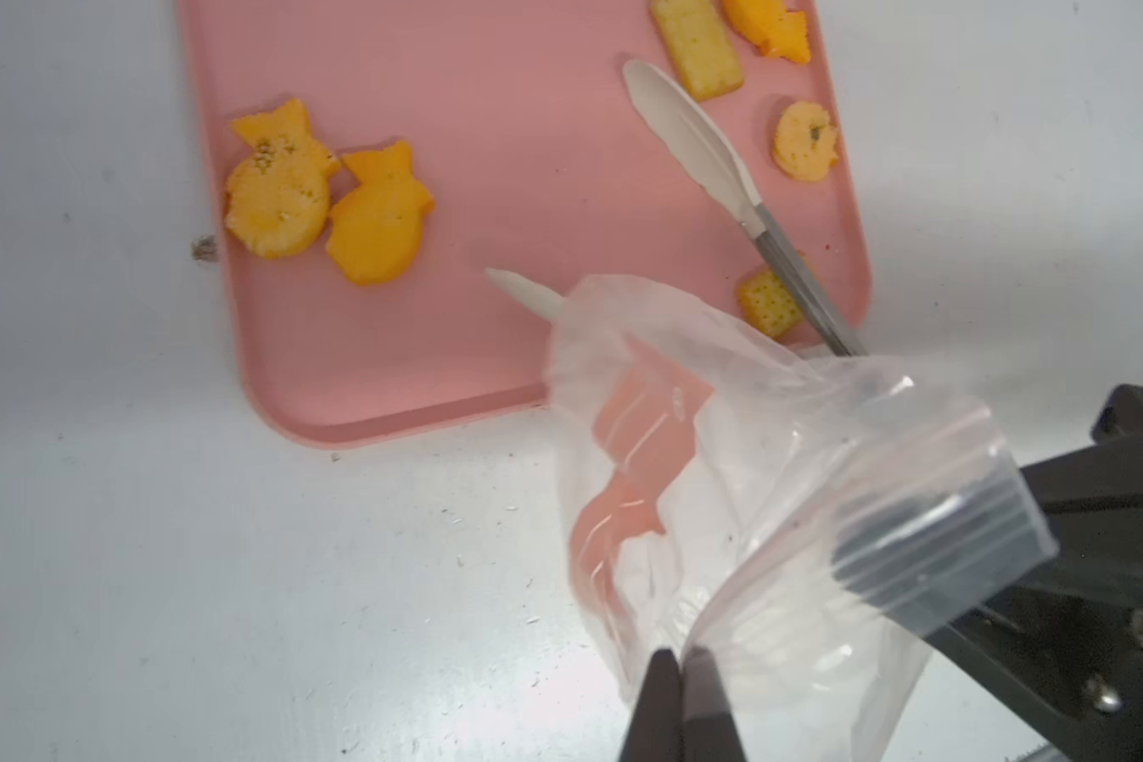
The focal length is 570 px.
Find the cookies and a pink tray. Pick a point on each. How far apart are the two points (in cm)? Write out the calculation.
Cookies: pixel (376, 221), depth ≈ 24.3 cm
Pink tray: pixel (478, 19), depth ≈ 28.7 cm
Gap across the image ≈ 10.9 cm
Depth gap = 28.7 - 24.3 = 4.4 cm
Straight-line distance = √(gap across the image² + depth gap²) = √(10.9² + 4.4²) = 11.8 cm
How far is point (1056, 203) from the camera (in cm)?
42.1
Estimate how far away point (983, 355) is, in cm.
37.9
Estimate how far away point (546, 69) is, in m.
0.296
